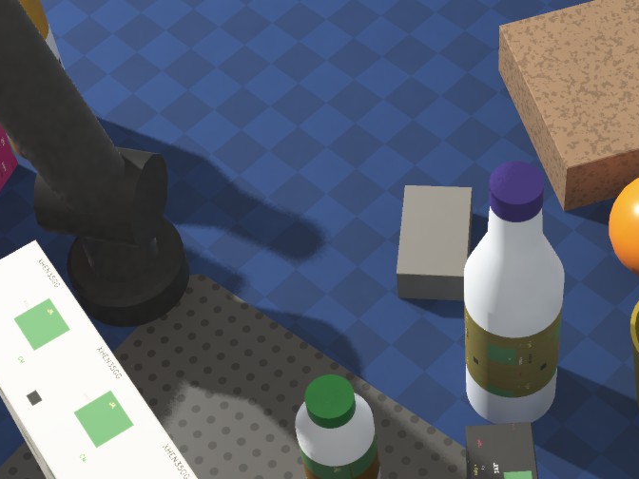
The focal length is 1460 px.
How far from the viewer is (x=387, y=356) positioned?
1.022 m

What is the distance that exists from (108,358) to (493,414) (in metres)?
0.358

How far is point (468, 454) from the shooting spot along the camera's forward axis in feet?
2.863

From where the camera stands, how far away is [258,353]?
3.381 feet

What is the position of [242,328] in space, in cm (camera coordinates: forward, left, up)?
(104.4, 5.5, -6.3)

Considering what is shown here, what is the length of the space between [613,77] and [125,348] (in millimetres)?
406

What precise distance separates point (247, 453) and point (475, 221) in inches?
9.67

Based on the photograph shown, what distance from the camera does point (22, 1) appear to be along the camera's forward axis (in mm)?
1035

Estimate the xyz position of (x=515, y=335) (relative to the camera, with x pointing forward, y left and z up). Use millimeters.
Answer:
(886, -118, -58)

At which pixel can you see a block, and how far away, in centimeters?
(434, 242), 103.4 centimeters

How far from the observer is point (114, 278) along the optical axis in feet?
3.379

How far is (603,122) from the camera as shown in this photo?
1.056 m

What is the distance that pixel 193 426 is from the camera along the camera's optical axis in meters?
1.002

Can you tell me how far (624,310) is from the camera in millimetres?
1026

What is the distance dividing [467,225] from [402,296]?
2.67 inches

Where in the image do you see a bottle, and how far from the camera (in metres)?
(513, 303), 0.864 metres
